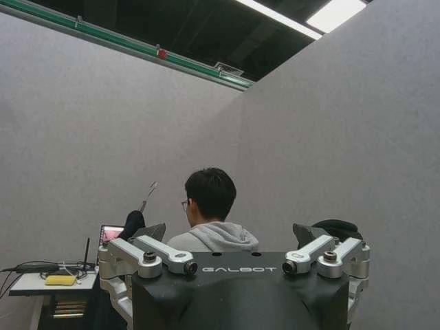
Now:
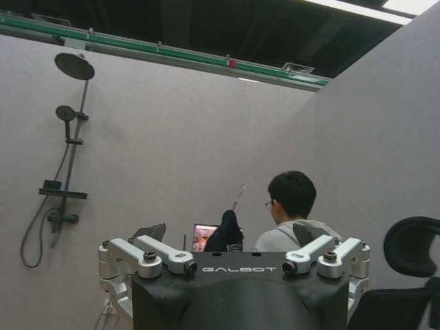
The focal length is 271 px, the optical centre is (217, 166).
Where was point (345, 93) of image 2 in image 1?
[269, 94]
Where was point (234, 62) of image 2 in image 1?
[164, 53]
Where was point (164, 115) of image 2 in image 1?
[72, 97]
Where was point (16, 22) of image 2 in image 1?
out of view
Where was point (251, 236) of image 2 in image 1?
[169, 238]
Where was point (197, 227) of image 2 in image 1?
[105, 229]
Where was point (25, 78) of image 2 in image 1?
out of view
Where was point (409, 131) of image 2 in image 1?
[324, 135]
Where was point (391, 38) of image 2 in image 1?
[313, 45]
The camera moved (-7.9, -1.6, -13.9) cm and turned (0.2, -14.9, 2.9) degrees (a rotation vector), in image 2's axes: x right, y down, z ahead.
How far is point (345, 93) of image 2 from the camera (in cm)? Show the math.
Match in image 1: (269, 94)
Lens distortion: small
With the camera's turn undone = (269, 94) rotated by (-0.2, 14.9, -2.9) degrees = (343, 84)
Disparity in y = 84 - 93 = -9 px, too small to triangulate
Depth ≈ 192.4 cm
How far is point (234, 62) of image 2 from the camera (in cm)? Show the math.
Match in image 1: (164, 53)
Lens distortion: small
With the camera's turn undone = (164, 53) rotated by (-0.2, 14.9, -2.9) degrees = (230, 57)
Disparity in y = 57 - 62 = -5 px, too small to triangulate
Depth ≈ 393.5 cm
